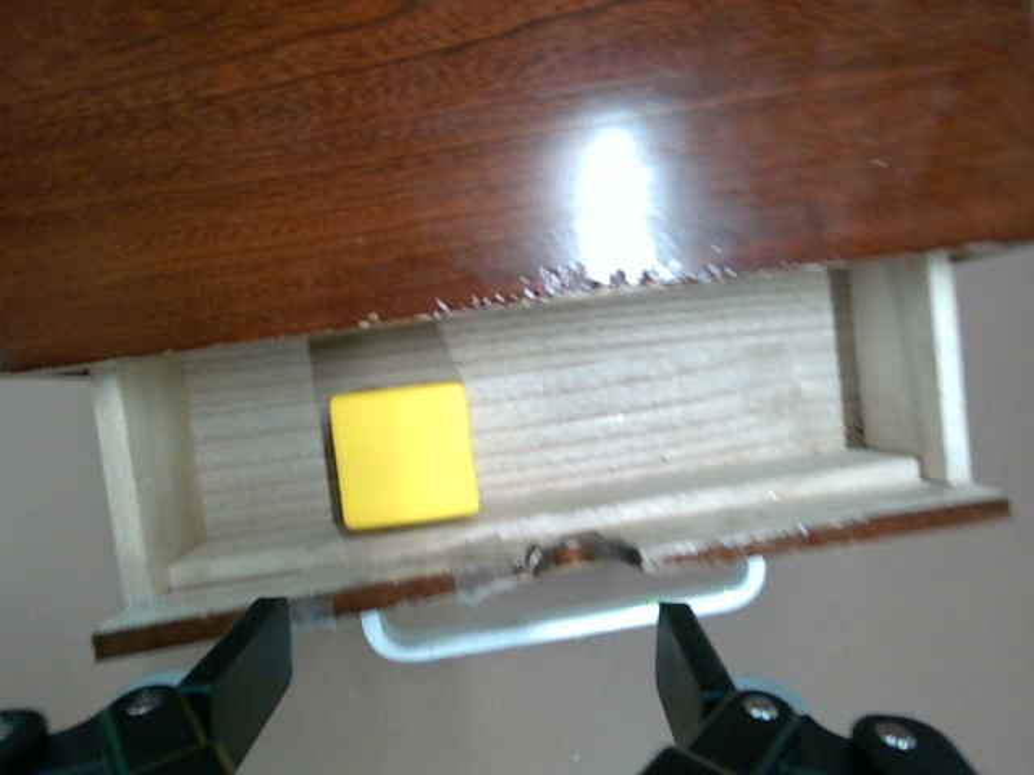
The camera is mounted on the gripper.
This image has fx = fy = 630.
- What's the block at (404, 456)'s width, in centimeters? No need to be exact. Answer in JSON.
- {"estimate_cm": 5}
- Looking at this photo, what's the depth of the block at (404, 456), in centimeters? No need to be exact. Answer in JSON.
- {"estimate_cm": 22}
